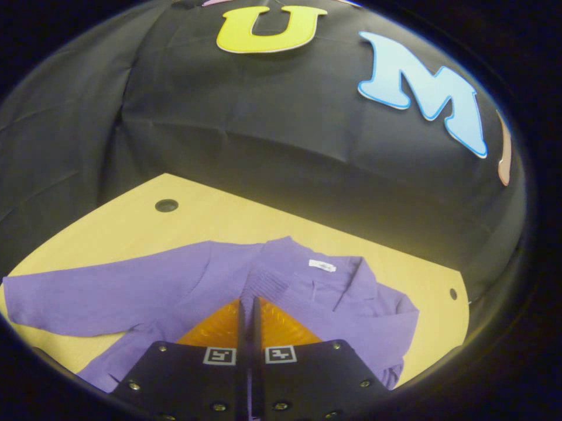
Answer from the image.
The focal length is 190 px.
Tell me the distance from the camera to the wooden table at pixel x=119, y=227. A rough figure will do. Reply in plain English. The wooden table at pixel x=119, y=227 has a depth from the camera of 275 mm.
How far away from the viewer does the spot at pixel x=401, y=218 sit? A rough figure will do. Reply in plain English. The spot at pixel x=401, y=218 has a depth from the camera of 390 mm.
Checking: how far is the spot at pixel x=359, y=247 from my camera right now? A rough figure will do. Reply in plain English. Measured from the camera, the spot at pixel x=359, y=247 is 406 mm away.
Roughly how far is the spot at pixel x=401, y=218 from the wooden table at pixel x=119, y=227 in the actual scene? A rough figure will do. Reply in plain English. The direct distance between the spot at pixel x=401, y=218 and the wooden table at pixel x=119, y=227 works out to 634 mm.
